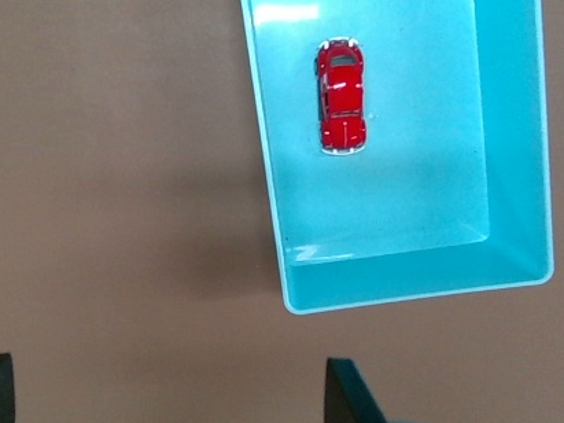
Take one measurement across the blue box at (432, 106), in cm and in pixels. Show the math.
Physical size ≈ 25.5 cm
Edges: (260, 128), (543, 92)
Size in pixels = √((543 - 260)² + (128 - 92)²) = 285 px
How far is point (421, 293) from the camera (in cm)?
47.7
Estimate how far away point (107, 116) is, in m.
0.563
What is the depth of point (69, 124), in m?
0.567
